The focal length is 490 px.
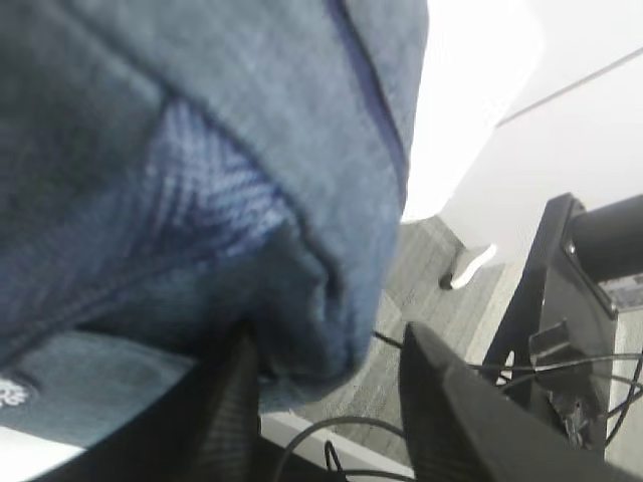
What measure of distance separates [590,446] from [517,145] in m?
1.00

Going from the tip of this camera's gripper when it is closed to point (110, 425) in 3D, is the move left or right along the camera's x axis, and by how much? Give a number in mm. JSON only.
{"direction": "left", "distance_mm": 62}

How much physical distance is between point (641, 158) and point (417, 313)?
27.35 inches

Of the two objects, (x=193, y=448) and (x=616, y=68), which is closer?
(x=193, y=448)

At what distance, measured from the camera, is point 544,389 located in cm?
44.8

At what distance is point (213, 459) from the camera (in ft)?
0.25

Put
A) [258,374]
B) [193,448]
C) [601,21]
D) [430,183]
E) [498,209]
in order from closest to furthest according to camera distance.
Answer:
1. [193,448]
2. [258,374]
3. [430,183]
4. [601,21]
5. [498,209]

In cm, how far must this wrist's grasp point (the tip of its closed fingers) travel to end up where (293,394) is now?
1.3

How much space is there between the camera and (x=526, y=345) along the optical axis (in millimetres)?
447

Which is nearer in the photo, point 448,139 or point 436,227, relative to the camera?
point 448,139

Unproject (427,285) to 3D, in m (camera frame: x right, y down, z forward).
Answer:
(0.325, 0.185, 1.521)

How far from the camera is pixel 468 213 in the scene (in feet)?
5.08

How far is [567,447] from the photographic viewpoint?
69 mm

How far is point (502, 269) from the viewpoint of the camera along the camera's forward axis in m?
1.79

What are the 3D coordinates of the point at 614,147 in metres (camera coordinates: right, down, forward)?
(0.709, -0.190, 1.210)

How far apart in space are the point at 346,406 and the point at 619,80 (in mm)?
976

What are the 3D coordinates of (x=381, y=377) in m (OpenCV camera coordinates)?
(0.155, 0.395, 1.290)

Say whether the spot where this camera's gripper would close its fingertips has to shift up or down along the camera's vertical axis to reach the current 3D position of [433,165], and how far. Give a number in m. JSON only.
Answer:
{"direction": "up", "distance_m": 0.088}

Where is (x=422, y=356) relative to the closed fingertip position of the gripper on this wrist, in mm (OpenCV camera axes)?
(17, -10, -23)

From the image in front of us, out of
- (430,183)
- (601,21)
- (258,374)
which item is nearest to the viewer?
(258,374)

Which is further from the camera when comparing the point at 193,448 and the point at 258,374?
the point at 258,374

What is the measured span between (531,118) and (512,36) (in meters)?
0.71

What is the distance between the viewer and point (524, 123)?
1.28m

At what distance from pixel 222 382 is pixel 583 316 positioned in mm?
466

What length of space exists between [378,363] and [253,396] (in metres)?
1.24

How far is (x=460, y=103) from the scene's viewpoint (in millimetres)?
489

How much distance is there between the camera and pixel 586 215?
0.50m
